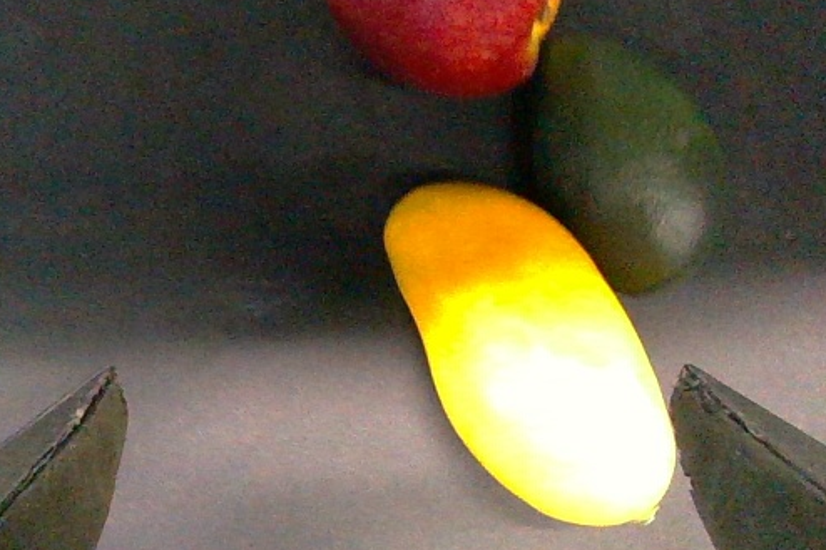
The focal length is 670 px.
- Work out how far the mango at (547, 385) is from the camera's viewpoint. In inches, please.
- 7.3 inches
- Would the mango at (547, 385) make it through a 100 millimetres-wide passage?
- yep
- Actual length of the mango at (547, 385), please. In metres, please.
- 0.113 metres
